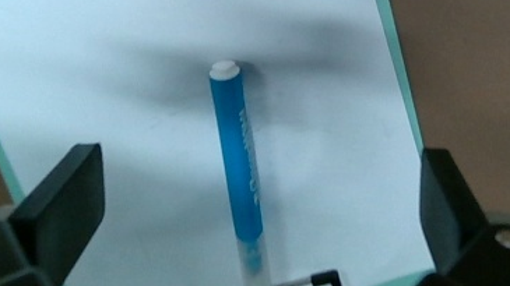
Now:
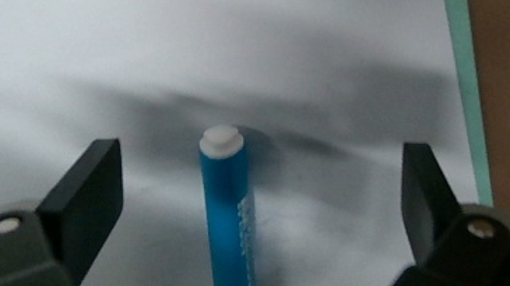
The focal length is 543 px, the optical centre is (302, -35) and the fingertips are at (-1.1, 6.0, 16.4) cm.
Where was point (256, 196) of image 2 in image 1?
[251, 109]
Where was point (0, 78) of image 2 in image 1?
[62, 45]
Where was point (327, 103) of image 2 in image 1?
[294, 46]
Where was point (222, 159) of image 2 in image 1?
[225, 81]
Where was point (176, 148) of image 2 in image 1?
[193, 80]
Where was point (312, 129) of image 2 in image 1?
[285, 60]
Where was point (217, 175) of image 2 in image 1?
[223, 96]
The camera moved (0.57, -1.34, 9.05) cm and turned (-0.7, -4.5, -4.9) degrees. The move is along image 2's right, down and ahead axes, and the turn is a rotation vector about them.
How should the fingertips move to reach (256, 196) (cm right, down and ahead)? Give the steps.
Same point in image 1: (251, 109)
Lens distortion: small
Without the rotation = (251, 109) rotated by (0.7, 4.5, 4.9) degrees = (282, 98)
Parallax in y = 98 - 196 = -98 px
Pixels from centre = 98 - (-35) = 133 px
Depth = (focal length · move down - pixels from centre · move ahead) / parallax = (543 · (-1.34) - 133 · 9.05) / (-98) = (-727.62 - 1203.65) / (-98) = -1931.27 / (-98) = 19.7 cm
Right of the camera = (x - centre x) · depth / focal length = (256 - 302) · 19.7 / 543 = -1.7 cm
Down from the camera = (y - centre y) · depth / focal length = (196 - (-35)) · 19.7 / 543 = 8.4 cm
From the fingertips = (right, down, depth) - fingertips = (-1.7, 8.4, 19.7) - (-1.1, 6.0, 16.4) = (-0.6, 2.4, 3.3) cm
Between the fingers? no
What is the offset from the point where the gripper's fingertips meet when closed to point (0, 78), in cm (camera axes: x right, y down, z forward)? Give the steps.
Same point in image 1: (62, 45)
Lens distortion: small
Without the rotation = (62, 45) rotated by (0.7, 4.5, 4.9) degrees = (106, 18)
Parallax in x = 106 - 0 = 106 px
Pixels from centre = 106 - 302 = -196 px
Depth = (focal length · move right - pixels from centre · move ahead) / parallax = (543 · 0.57 - (-196) · 9.05) / 106 = (309.51 - (-1773.8)) / 106 = 2083.31 / 106 = 19.7 cm
Right of the camera ≈ -11.1 cm
Down from the camera ≈ 4.2 cm
From the fingertips = (right, down, depth) - fingertips = (-11.1, 4.2, 19.7) - (-1.1, 6.0, 16.4) = (-10.0, -1.8, 3.3) cm
Between the fingers? no
